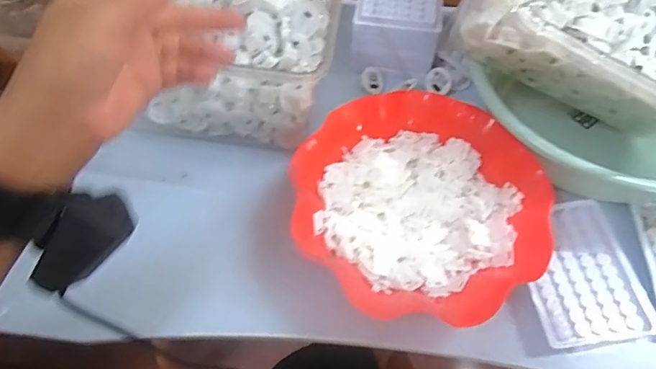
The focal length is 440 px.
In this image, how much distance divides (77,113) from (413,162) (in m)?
0.301

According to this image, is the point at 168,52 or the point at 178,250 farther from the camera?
the point at 178,250

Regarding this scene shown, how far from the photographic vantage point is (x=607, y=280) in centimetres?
39.9

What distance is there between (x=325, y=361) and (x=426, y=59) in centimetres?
45.4

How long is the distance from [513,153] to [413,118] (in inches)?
4.02

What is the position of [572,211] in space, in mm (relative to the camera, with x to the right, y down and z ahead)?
(241, 27, 437)

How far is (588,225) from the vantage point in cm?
42.9

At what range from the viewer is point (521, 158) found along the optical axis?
1.379ft

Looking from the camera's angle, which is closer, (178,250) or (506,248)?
(506,248)

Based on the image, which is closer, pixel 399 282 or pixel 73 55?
pixel 73 55

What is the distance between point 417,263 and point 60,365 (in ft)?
3.346

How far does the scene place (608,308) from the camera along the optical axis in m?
0.387

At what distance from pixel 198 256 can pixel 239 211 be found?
6.5cm

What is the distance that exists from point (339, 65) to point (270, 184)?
0.563 ft

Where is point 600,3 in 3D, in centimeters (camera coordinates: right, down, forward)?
(21.3, -14.1, 34.6)

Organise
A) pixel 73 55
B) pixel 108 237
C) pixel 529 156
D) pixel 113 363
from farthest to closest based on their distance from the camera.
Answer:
pixel 113 363 → pixel 529 156 → pixel 108 237 → pixel 73 55

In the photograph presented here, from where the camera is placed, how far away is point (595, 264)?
0.406m

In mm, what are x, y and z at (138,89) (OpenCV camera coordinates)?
(-119, -59, 277)

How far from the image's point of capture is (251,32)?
42.0cm

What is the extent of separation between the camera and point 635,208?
1.423 feet

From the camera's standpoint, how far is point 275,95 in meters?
0.408

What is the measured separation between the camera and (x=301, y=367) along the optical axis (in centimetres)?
65.0

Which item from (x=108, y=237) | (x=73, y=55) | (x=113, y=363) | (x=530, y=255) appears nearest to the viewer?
(x=73, y=55)
